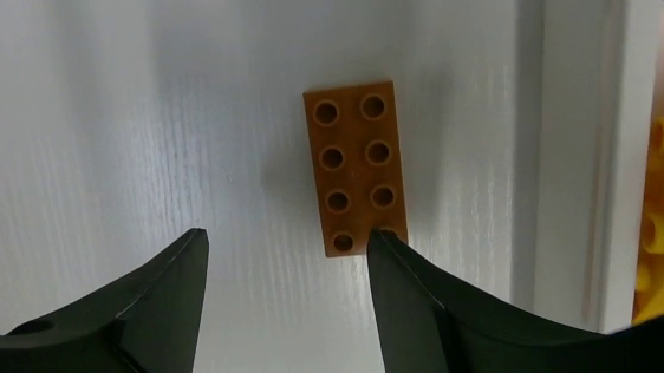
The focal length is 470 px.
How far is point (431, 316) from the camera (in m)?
0.084
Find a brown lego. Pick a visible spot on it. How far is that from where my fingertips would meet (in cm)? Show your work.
Where the fingertips would meet: at (285, 242), depth ≈ 14.9 cm
Brown lego: at (352, 128), depth ≈ 16.2 cm
Ahead = object depth - fingertip depth = 16.2 - 14.9 = 1.3 cm
Right of the fingertips ≈ 2.3 cm
Down from the fingertips ≈ -3.8 cm
Distance = sqrt(ahead^2 + right^2 + down^2) = sqrt(1.3^2 + 2.3^2 + (-3.8)^2) = 4.6 cm
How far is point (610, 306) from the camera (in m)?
0.116
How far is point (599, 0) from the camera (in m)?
0.109
